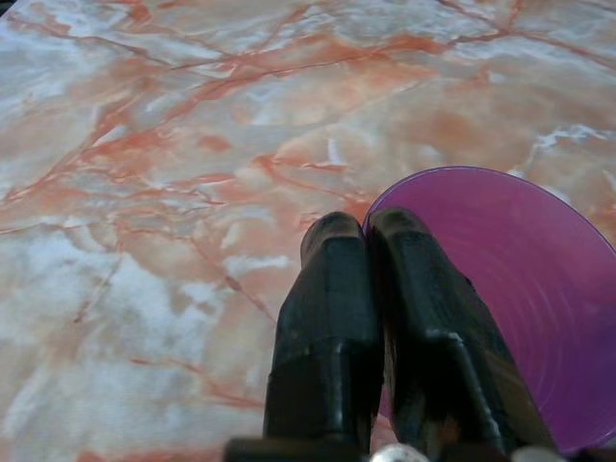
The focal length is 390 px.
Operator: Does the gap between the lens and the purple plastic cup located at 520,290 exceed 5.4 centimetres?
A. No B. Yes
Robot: B
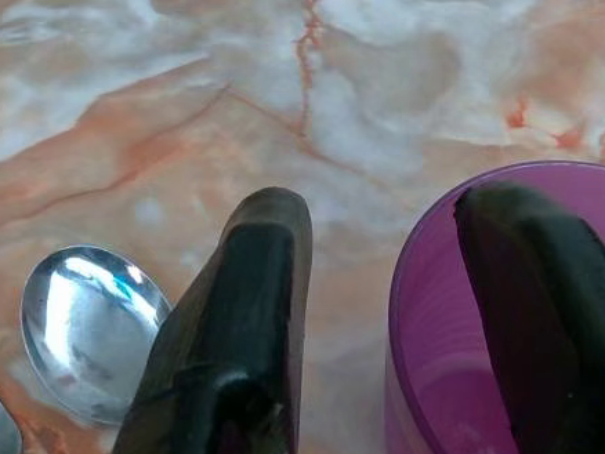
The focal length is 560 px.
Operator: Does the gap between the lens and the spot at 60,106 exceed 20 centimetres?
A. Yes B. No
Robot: A
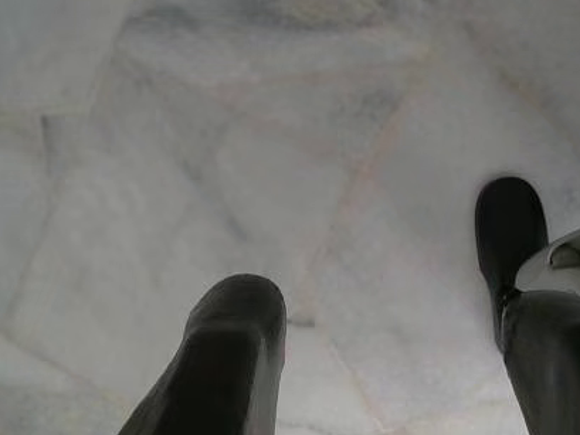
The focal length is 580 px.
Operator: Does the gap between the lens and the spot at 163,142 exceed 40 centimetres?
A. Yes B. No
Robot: A
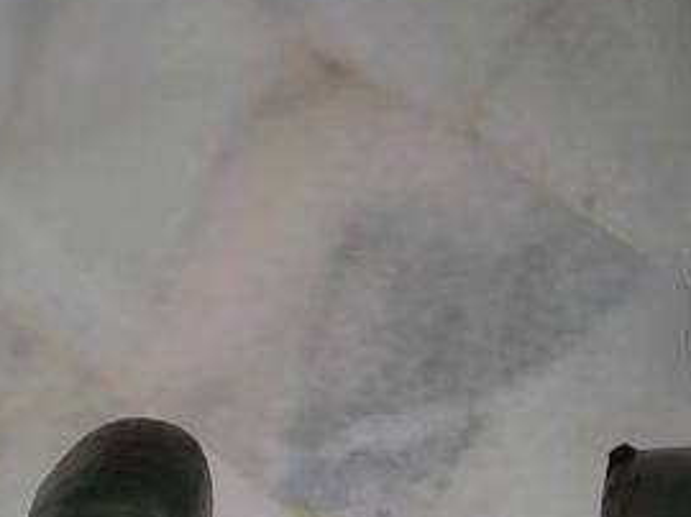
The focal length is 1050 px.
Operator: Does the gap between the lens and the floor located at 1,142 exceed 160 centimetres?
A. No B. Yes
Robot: A
